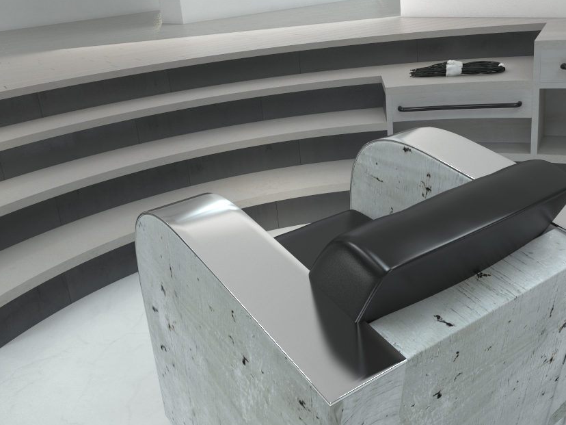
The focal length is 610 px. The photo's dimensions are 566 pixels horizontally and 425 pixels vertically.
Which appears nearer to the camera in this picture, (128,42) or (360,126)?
(360,126)

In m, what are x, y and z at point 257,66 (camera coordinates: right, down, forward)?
(-0.15, -0.86, 3.53)

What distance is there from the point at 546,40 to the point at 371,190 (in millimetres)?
1482

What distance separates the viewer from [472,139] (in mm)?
3120

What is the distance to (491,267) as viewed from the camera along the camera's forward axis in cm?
113

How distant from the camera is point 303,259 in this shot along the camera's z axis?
151 cm

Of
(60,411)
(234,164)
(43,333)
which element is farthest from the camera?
(234,164)

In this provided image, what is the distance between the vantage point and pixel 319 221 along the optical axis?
1674 mm

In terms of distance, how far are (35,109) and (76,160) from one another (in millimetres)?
426

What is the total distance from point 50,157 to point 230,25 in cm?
312

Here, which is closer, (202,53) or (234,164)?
(234,164)

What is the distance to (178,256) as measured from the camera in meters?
1.18

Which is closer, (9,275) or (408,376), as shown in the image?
(408,376)

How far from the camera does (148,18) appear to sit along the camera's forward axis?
8525 millimetres

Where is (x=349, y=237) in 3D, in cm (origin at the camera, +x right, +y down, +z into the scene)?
(10, 4, 94)

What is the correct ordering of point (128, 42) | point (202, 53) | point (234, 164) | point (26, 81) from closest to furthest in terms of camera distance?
point (234, 164) → point (26, 81) → point (202, 53) → point (128, 42)

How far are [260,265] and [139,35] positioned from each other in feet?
16.5

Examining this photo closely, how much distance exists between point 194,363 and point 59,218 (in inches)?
60.2

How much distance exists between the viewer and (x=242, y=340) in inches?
40.8

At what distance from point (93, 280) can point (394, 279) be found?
5.61 feet

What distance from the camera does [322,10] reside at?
20.1 feet

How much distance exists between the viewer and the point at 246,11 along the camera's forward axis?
684 centimetres

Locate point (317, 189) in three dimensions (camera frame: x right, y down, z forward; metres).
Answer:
(0.16, -0.11, 2.74)
